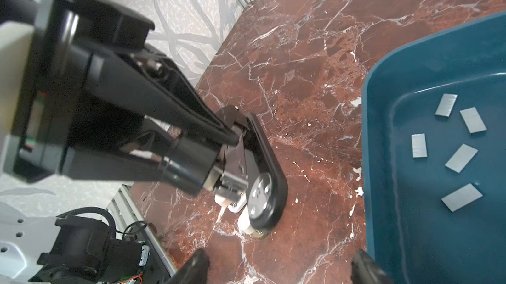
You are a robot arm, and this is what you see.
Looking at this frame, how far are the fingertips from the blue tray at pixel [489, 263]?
7.3 in.

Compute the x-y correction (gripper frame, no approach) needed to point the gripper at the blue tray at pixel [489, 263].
6.6 in to the right; 2.7 in down.

